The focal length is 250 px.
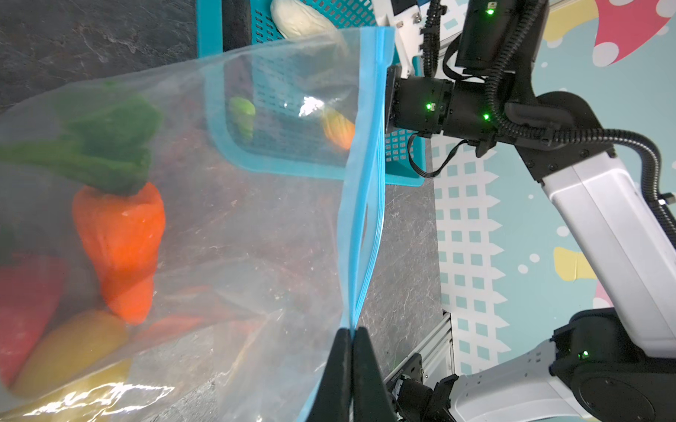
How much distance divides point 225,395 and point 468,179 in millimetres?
688

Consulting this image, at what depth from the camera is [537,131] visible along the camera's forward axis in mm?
201

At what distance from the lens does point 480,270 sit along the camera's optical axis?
2.215 feet

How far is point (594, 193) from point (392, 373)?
464mm

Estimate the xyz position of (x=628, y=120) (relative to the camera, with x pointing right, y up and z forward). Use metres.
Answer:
(0.590, 0.170, 0.468)

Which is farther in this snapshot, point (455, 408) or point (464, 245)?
point (464, 245)

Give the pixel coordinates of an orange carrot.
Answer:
(119, 232)

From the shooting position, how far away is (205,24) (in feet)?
0.582

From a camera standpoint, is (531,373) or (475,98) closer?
(475,98)

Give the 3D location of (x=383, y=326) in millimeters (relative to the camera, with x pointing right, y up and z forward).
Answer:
(91, -213, 497)

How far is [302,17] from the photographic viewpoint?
0.316 m

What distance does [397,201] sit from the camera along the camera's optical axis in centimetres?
55.7

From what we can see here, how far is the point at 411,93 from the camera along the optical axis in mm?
262

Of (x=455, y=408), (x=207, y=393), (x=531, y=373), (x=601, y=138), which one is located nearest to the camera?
(x=601, y=138)

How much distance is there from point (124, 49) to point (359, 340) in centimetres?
30.1

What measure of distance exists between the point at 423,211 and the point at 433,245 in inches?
4.02

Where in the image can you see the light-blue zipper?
[364,217]

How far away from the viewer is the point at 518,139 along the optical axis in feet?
0.700

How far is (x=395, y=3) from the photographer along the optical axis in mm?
251
